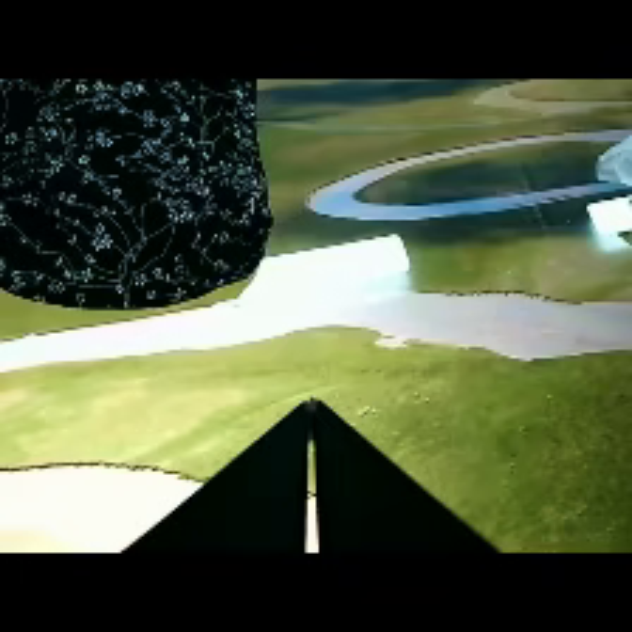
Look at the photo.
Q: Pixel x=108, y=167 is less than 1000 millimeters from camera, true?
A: yep
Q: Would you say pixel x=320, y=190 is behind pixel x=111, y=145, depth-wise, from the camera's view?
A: yep
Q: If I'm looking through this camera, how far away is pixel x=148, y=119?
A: 502 millimeters
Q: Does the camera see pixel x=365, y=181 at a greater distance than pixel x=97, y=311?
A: yep
